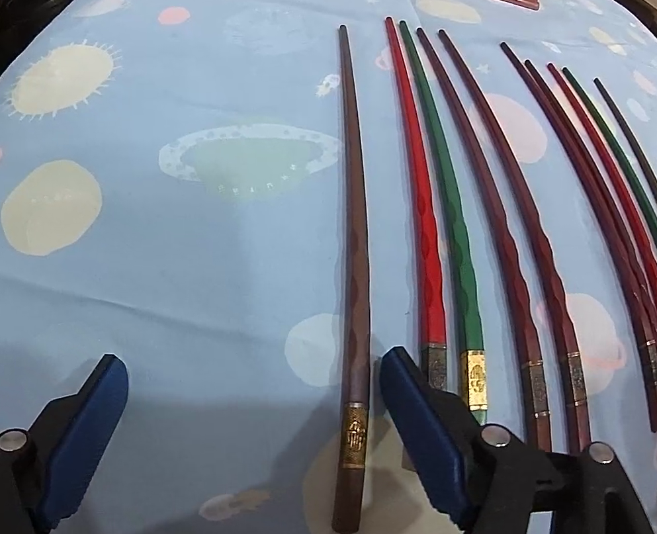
So how far away from us is the point at (x=231, y=130) in this picture? Answer: From the lens, the point at (x=231, y=130) is about 16.1 cm away.
Based on this photo, what's the distance between the point at (x=405, y=145) and the point at (x=479, y=445)? Answer: The distance of the point at (x=405, y=145) from the point at (x=479, y=445) is about 12.9 cm.
Find the distance between the point at (x=479, y=445) and the camera. Answer: The point at (x=479, y=445) appears at a camera distance of 7.6 cm.
Is it the case that the point at (x=343, y=516) is closer to the camera than the point at (x=587, y=302)? True or false? Answer: true
What's the length of the vector from the point at (x=587, y=302) to the point at (x=378, y=454)? Answer: The 3D distance between the point at (x=587, y=302) and the point at (x=378, y=454) comes to 10.9 cm.
What depth would a depth sensor at the camera report for the point at (x=378, y=454)? Answer: Looking through the camera, the point at (x=378, y=454) is about 11.3 cm away.
From this vantage point, how far off is the point at (x=405, y=145)? Answer: The scene depth at the point at (x=405, y=145) is 17.0 cm.
